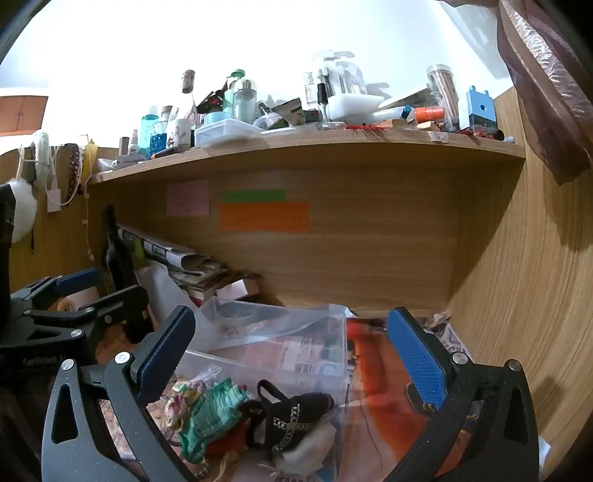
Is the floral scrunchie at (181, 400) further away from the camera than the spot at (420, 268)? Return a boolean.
False
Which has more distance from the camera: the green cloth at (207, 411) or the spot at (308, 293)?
The spot at (308, 293).
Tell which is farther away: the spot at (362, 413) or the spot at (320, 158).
The spot at (320, 158).
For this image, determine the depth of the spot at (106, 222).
33.7 centimeters.
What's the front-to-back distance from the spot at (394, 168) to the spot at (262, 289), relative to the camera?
13.6 centimeters.
